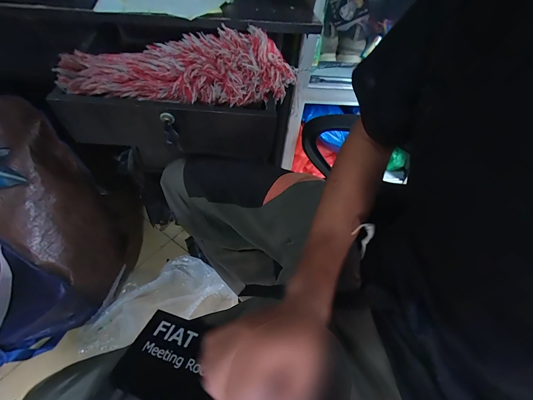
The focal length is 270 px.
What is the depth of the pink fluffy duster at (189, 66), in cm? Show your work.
Endpoints: (52, 69), (293, 69)
Physical size: about 37.2 cm
Size in pixels = 293 - 52 = 241 px
Depth = focal length * physical size / size in pixels = 270 * 37.2 / 241 = 41.7 cm
